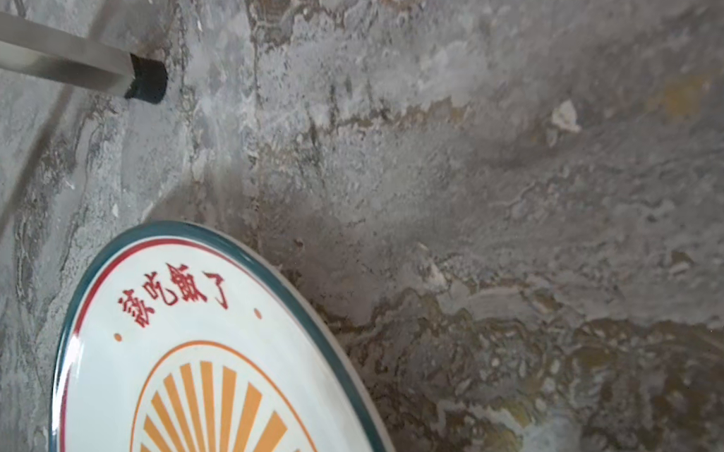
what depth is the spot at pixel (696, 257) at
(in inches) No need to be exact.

3 in.

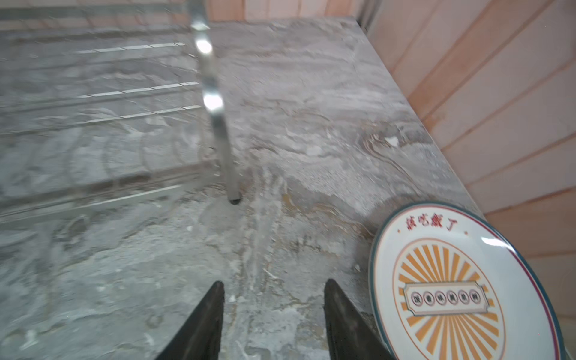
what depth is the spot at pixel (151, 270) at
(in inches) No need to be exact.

8 in.

